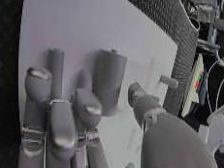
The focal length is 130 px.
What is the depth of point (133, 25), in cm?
17.7
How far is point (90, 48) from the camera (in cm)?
14.0
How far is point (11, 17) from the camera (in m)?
0.077
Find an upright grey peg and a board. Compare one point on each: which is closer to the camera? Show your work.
Upright grey peg: at (110, 78), depth ≈ 14.2 cm
Board: at (79, 15), depth ≈ 11.7 cm
Compare the depths: 11.7 < 14.2
Closer: board
